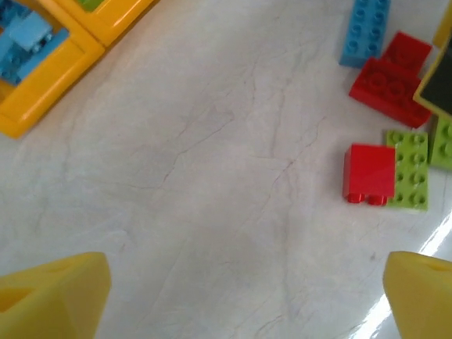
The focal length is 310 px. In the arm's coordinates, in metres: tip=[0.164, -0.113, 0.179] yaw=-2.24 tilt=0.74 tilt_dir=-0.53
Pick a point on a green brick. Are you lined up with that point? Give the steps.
Green brick: at (410, 144)
Spot straight below the gripper: (272, 250)
Offset right in the picture ≈ 0.116 m
Offset up in the picture ≈ 0.081 m
Picture right, in the arm's axes = (cos(yaw), sin(yaw)) = (cos(-2.24), sin(-2.24)) = (-0.620, -0.784)
Picture up, in the arm's axes = (-sin(yaw), cos(yaw)) = (0.784, -0.620)
Move = offset right · picture right + offset up · picture up = 0.116 · (-0.620, -0.784) + 0.081 · (0.784, -0.620) = (-0.008, -0.141) m
New position = tip + move = (0.164, -0.113) + (-0.008, -0.141) = (0.156, -0.254) m
Distance to move = √((-0.008)² + (-0.141)²) = 0.141 m
Lined up (within 0.02 m)? 0.141 ≥ 0.02, so no
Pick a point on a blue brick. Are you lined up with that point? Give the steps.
Blue brick: at (371, 10)
Spot straight below the gripper: (272, 250)
Offset right in the picture ≈ 0.096 m
Offset up in the picture ≈ 0.203 m
Picture right, in the arm's axes = (cos(yaw), sin(yaw)) = (cos(-2.24), sin(-2.24)) = (-0.620, -0.784)
Picture up, in the arm's axes = (-sin(yaw), cos(yaw)) = (0.784, -0.620)
Move = offset right · picture right + offset up · picture up = 0.096 · (-0.620, -0.784) + 0.203 · (0.784, -0.620) = (0.100, -0.201) m
New position = tip + move = (0.164, -0.113) + (0.100, -0.201) = (0.264, -0.314) m
Distance to move = √(0.100² + (-0.201)²) = 0.225 m
Lined up (within 0.02 m)? 0.225 ≥ 0.02, so no
